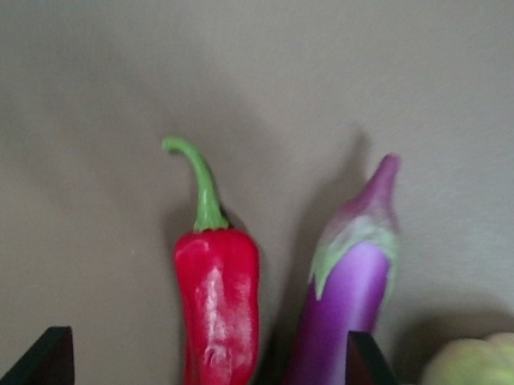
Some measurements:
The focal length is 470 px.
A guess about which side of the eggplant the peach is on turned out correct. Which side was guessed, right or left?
Right.
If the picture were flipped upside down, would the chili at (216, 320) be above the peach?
No.
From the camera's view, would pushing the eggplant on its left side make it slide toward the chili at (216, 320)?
No.
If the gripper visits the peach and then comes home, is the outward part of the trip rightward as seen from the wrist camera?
Yes.
